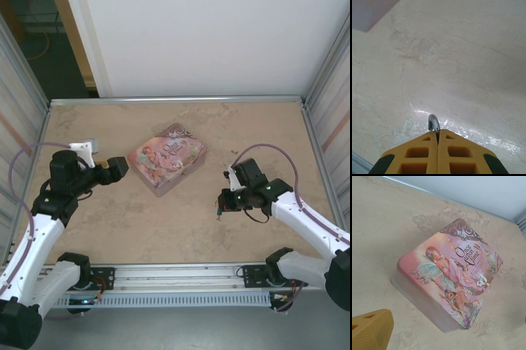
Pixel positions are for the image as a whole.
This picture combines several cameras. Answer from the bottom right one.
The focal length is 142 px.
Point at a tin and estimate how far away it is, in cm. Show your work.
Position in the image: (451, 273)
Edge pixels: (420, 244), (481, 304)
Size in pixels = sqrt((481 - 420)^2 + (304 - 244)^2) = 86 px
True size ≈ 17.7 cm
Distance from the camera = focal length * true size / size in pixels = 142 * 17.7 / 86 = 29.2 cm
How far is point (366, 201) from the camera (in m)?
0.36
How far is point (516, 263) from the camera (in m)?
0.63
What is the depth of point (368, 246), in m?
0.31
